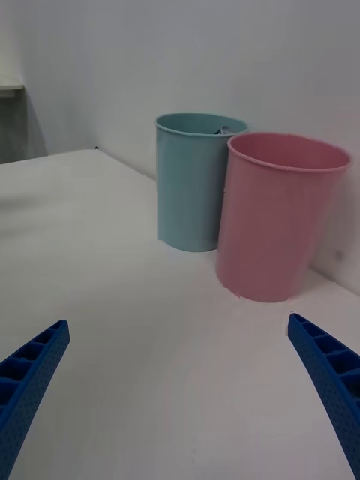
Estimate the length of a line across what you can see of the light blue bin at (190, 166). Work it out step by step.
Actual size ≈ 26.4 cm
Edges: (201, 113), (201, 250)
Size in pixels = 250 - 113 = 137 px
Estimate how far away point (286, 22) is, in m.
0.434
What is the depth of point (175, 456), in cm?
28.6
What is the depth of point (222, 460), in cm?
28.5
